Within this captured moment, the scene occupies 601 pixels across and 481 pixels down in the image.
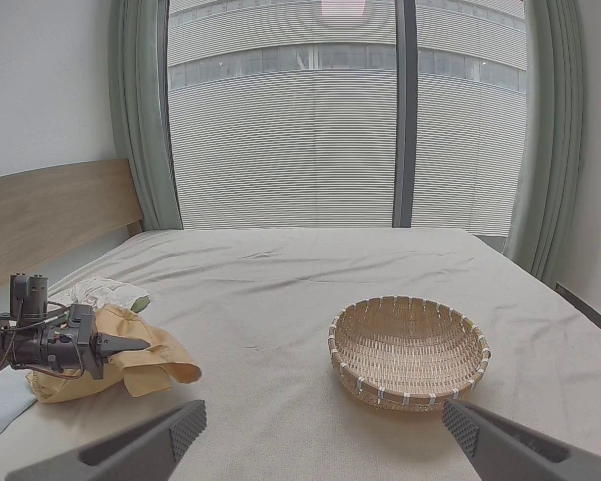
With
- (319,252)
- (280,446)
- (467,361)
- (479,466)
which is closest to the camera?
(479,466)

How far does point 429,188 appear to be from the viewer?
131.7 centimetres

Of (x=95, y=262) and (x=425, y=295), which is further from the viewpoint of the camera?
(x=95, y=262)

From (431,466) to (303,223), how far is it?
141.0 cm

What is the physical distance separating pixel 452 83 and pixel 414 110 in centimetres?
28.3

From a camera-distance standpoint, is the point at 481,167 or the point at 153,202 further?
the point at 153,202

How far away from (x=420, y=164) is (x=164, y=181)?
1.47 m

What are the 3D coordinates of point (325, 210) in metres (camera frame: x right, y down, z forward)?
(0.148, -0.179, 1.536)

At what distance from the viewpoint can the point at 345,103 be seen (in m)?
1.36

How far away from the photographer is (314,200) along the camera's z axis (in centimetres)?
152.7

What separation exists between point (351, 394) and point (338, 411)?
40mm

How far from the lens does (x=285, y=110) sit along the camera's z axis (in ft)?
4.61

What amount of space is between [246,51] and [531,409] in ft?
6.14

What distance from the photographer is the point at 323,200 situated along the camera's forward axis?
4.994ft

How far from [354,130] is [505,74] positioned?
958mm

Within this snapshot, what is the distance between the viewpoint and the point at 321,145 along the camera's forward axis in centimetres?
144.0

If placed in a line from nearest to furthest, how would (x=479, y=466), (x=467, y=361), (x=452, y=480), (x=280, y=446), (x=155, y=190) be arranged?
(x=479, y=466)
(x=452, y=480)
(x=280, y=446)
(x=467, y=361)
(x=155, y=190)

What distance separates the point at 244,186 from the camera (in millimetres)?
1543

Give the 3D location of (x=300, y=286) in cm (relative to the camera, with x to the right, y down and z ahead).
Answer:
(0.0, 13.3, 74.0)

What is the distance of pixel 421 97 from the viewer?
3.919 feet

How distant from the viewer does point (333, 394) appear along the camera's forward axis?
1.185ft

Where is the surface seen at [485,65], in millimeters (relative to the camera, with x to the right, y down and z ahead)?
(988, -1015, 1070)

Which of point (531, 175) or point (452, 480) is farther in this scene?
point (531, 175)
